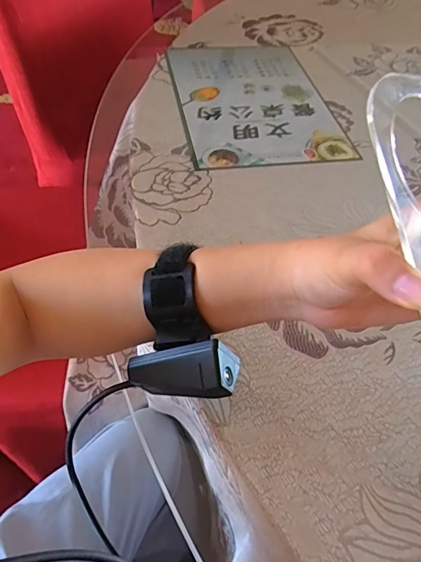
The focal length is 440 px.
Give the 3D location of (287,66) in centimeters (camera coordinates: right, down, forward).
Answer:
(11.5, -31.8, 65.3)

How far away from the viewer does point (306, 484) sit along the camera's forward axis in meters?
0.28

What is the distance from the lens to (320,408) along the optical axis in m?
0.32

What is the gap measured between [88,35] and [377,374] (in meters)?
0.82

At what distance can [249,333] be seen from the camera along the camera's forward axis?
13.97 inches

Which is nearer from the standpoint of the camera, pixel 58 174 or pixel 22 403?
pixel 22 403

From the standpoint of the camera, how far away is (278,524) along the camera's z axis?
0.27m

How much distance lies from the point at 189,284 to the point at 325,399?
5.39 inches

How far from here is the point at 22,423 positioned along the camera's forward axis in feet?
2.14

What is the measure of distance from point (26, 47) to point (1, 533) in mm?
809

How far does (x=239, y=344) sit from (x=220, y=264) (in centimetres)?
9.7

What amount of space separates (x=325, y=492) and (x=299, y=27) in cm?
74.0

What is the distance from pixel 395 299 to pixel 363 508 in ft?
0.57

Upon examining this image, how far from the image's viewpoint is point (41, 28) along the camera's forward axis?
814 mm

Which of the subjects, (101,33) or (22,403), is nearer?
(22,403)

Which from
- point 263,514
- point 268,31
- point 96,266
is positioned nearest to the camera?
point 263,514

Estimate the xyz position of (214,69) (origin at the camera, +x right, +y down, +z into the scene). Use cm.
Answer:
(0.5, -30.6, 63.7)

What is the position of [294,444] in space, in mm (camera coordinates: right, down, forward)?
(57, 111, 301)

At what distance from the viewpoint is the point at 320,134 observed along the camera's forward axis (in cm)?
54.2

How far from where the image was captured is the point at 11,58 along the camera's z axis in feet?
2.76

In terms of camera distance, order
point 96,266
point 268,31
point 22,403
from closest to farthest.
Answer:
1. point 96,266
2. point 22,403
3. point 268,31

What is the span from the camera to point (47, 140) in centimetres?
95.1

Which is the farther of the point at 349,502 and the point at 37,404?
the point at 37,404
